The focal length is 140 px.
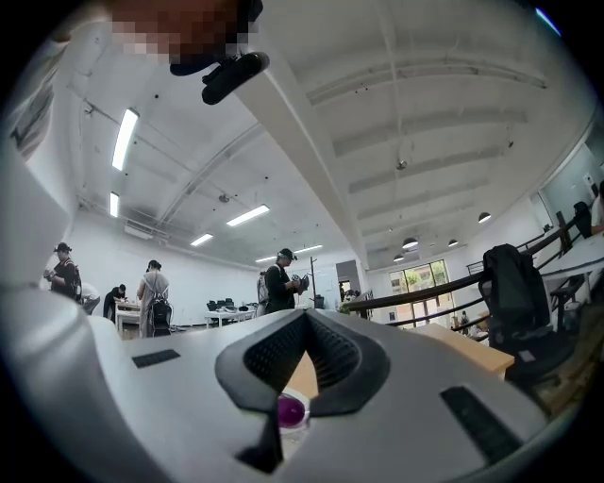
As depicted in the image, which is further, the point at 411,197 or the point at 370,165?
the point at 411,197

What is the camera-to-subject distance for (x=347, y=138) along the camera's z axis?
2172 millimetres

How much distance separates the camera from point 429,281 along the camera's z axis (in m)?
4.974

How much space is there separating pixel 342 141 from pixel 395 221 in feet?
12.876

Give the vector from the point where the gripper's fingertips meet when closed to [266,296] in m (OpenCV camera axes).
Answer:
(-0.461, 0.648, 1.565)

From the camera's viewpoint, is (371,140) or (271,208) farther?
(271,208)

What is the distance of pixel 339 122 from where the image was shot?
190.2 cm

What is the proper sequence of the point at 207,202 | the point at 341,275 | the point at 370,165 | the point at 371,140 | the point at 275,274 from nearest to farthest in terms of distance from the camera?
1. the point at 275,274
2. the point at 371,140
3. the point at 370,165
4. the point at 207,202
5. the point at 341,275

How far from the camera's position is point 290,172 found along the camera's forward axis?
113.79 inches

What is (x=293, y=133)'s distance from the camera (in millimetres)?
810

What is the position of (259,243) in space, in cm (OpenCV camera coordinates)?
(-201.9, 16.6, 619.8)

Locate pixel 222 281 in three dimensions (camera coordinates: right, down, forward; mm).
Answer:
(-3569, 1805, 5599)

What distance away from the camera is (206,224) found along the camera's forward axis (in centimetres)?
429.1

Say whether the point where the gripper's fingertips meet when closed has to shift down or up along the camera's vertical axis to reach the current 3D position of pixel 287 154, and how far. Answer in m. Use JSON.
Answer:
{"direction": "up", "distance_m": 0.680}

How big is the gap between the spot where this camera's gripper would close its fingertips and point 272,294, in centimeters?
166.9

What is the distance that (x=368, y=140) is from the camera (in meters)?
2.143

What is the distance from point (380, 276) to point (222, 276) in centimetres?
707.3

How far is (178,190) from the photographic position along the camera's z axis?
250.9 centimetres

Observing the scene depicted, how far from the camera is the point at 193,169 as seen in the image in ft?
7.015

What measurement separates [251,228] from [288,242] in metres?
1.868

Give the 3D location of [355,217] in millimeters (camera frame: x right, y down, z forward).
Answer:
(1665, -744, 4505)

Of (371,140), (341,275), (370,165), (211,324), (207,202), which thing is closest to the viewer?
(371,140)

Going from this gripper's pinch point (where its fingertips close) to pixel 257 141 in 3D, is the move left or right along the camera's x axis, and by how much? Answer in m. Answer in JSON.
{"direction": "left", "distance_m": 0.731}

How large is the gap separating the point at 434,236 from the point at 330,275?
5.302 meters

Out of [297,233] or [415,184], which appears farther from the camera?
[297,233]

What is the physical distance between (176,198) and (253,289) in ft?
17.681

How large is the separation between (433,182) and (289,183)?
4.058m
